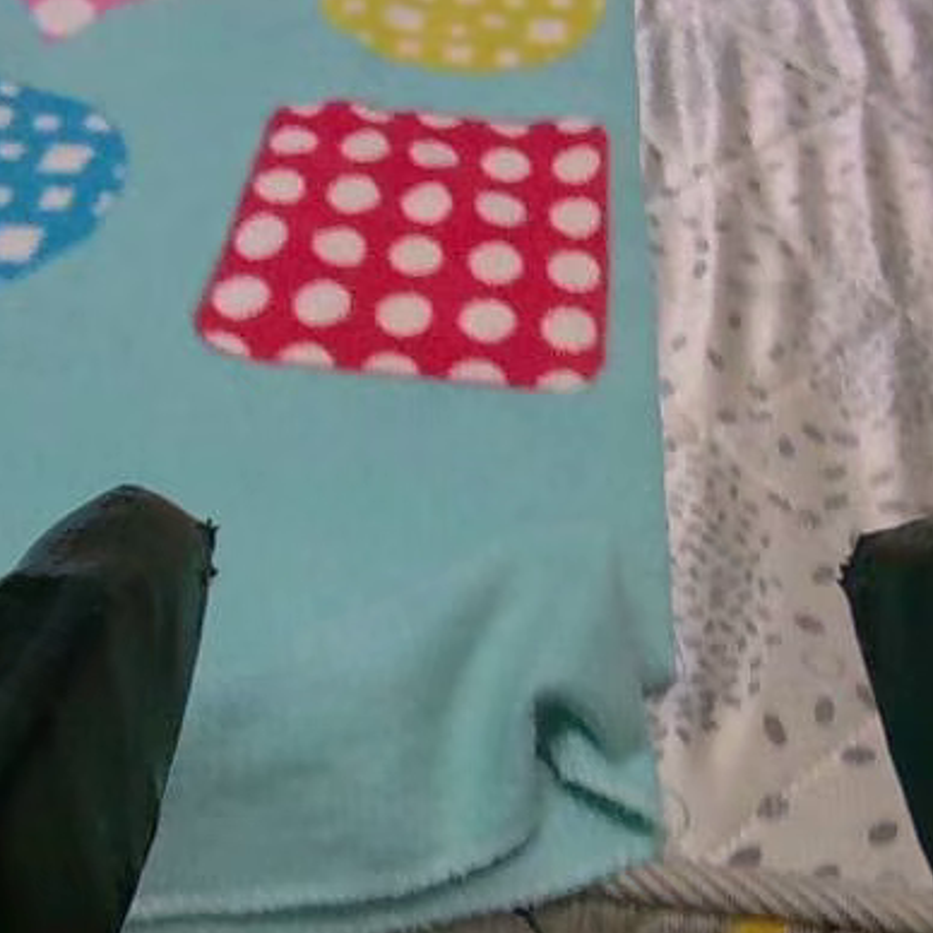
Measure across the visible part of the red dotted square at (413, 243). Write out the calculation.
Physical size ≈ 13.4 cm
Edges: (231, 229), (608, 259)
Apparent size = √((608 − 231)² + (259 − 229)²) = 378 px
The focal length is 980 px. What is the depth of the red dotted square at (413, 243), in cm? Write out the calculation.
Distance from the camera = focal length × physical size ÷ apparent size = 980 × 13.4 ÷ 378 = 34.7 cm
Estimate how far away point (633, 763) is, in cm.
22.7
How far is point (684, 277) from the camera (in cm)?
34.9
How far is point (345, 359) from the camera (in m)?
0.315
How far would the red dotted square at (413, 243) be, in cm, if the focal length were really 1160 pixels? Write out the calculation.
Distance from the camera = focal length × physical size ÷ apparent size = 1160 × 13.4 ÷ 378 = 41.1 cm
